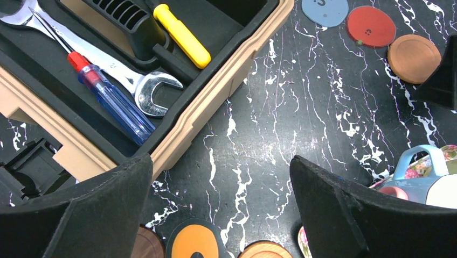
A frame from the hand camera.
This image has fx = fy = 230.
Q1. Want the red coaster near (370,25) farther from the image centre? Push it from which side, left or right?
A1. left

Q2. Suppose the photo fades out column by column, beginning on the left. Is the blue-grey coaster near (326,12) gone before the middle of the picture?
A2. no

